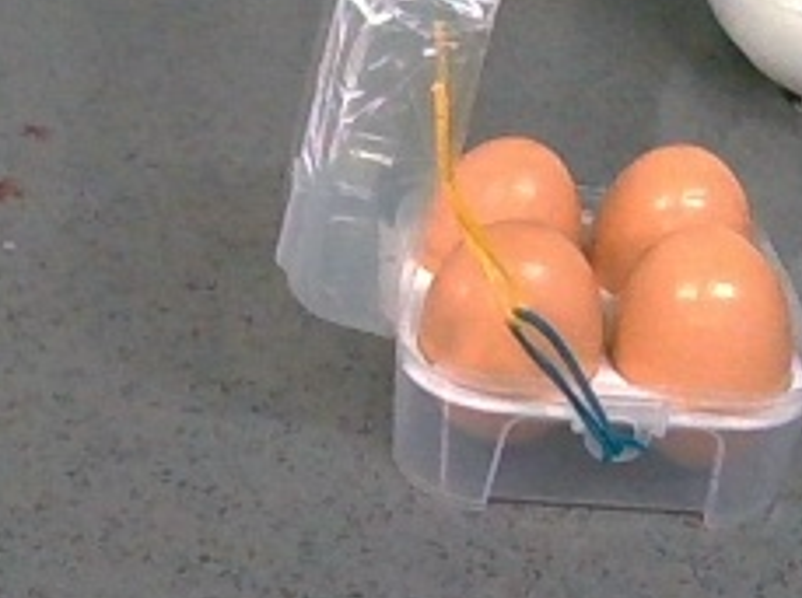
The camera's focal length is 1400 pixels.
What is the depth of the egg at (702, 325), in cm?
33.8
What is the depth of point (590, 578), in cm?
31.5
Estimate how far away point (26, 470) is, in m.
0.338
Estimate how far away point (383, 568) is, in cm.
31.4
